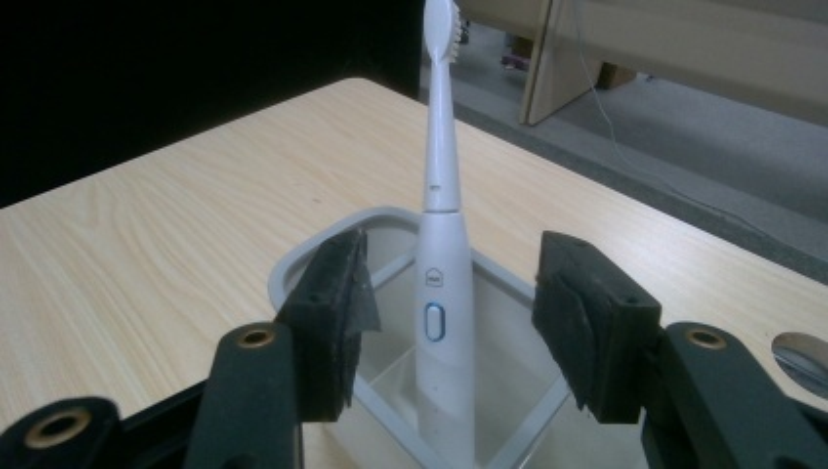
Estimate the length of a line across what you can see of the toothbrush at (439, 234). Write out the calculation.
True span ≈ 1.8 cm
Endpoints: (418, 234), (465, 234)
Span in pixels = 465 − 418 = 47 px
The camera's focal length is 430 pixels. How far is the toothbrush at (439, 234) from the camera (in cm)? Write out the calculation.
Distance from the camera = focal length × true span / span in pixels = 430 × 1.8 / 47 = 16.5 cm
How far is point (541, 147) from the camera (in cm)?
170.4
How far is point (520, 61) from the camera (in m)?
2.20
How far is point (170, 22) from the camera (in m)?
0.65
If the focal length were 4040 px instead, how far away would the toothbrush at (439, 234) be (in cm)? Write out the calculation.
Distance from the camera = focal length × true span / span in pixels = 4040 × 1.8 / 47 = 154.7 cm
